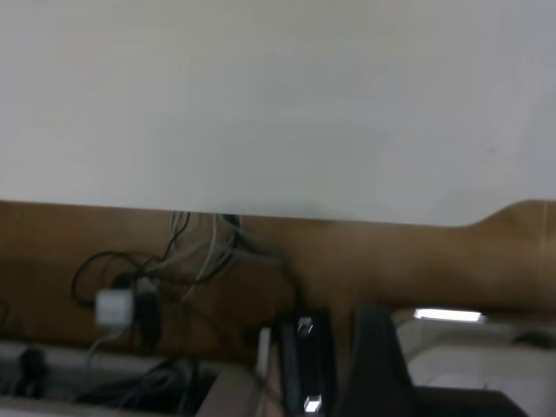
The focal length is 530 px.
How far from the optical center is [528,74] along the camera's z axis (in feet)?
1.397

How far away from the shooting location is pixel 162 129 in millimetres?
453

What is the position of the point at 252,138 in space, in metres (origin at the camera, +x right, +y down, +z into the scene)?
(-0.027, -0.064, 0.446)

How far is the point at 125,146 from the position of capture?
45.6 centimetres

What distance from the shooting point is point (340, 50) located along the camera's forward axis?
0.439 meters

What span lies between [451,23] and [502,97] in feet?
0.237

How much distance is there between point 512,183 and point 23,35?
430mm

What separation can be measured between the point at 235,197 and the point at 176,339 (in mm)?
582

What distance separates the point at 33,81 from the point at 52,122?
0.039 meters

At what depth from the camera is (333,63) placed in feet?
1.442

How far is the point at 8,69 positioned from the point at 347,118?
0.296 m

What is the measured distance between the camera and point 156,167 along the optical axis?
0.453 m

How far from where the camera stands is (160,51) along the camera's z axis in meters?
0.453

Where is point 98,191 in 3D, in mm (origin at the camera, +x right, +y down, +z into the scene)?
(-159, -20, 458)

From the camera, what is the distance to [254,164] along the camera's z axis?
44.6 centimetres

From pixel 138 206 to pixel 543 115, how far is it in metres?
0.338

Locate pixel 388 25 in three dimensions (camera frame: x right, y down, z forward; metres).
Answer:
(0.085, -0.154, 0.435)

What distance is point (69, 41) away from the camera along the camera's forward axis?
1.511 feet
